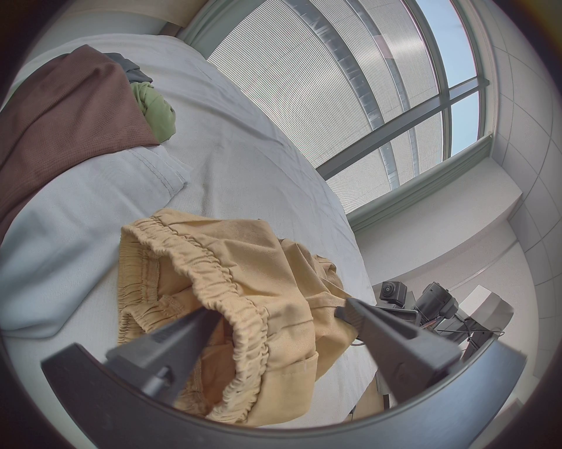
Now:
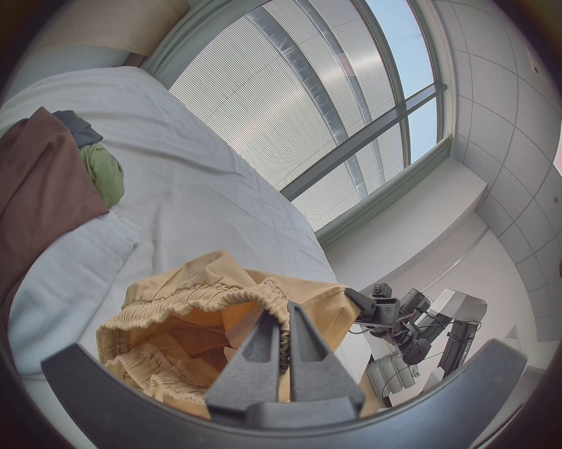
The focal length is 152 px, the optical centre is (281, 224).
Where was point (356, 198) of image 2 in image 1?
[387, 188]
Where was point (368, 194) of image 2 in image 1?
[400, 185]
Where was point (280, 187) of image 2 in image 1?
[313, 166]
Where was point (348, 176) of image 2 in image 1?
[381, 164]
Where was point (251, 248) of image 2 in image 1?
[295, 215]
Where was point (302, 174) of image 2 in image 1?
[336, 156]
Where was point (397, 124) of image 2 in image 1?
[438, 114]
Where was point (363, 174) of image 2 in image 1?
[396, 164]
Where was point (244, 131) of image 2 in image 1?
[281, 105]
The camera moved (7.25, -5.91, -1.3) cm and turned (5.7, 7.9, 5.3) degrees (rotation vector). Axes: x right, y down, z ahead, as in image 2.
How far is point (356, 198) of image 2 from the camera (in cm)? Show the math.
Same point in image 1: (387, 188)
Lens distortion: too large to triangulate
Estimated depth ≈ 183.6 cm
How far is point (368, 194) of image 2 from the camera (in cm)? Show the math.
Same point in image 1: (400, 185)
Lens distortion: too large to triangulate
Estimated depth ≈ 182.2 cm
